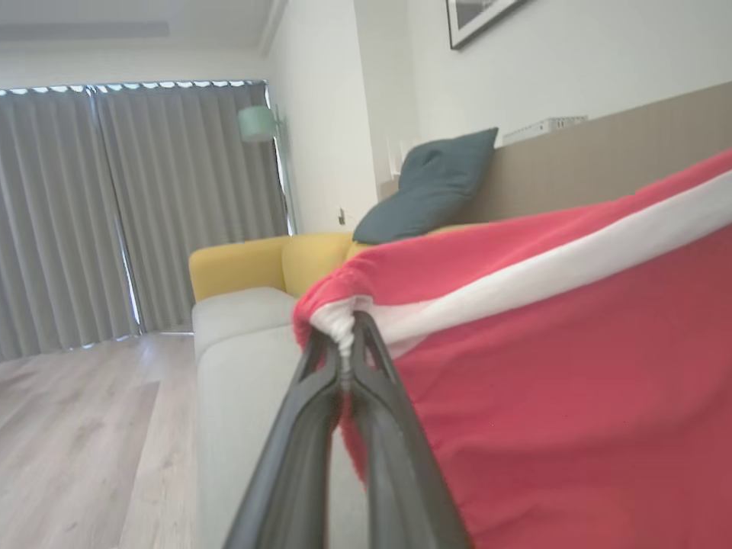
What's the camera depth reading for point x=19, y=489? Tell me briefly.
Roughly 3.6 feet from the viewpoint.
What is the true 3D distance from point x=432, y=99 to point x=16, y=71? Tell me briefly.
Approximately 10.6 feet.
From the camera, how far is point x=449, y=91? Tell me briefly.
Approximately 5.4 feet.
Of point x=258, y=139 and point x=99, y=457, which is a longer way from the camera? Answer in a sentence.
Point x=258, y=139, it's more distant.
How far away does point x=16, y=71 sit from the point where this was shot? Tell me briefly.
Estimated at 8.7 feet.
